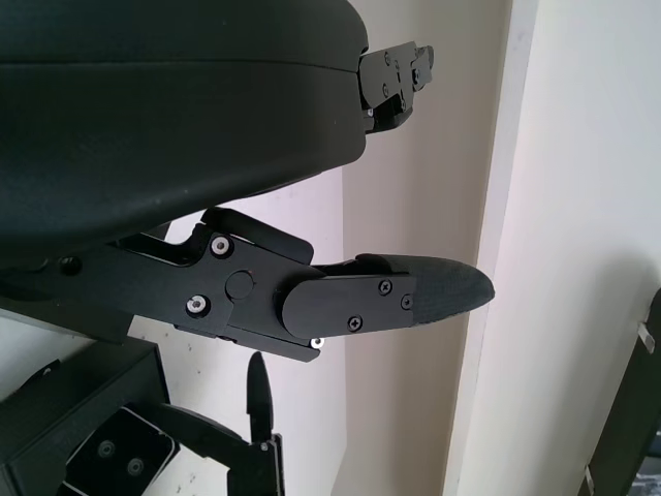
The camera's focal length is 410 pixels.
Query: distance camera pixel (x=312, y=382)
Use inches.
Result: 24.5in.
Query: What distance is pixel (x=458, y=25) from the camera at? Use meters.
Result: 0.477m.
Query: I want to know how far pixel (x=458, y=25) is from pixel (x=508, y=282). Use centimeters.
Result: 34.5cm.
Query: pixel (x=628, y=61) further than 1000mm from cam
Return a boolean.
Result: False
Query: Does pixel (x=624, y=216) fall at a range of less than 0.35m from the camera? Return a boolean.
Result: False
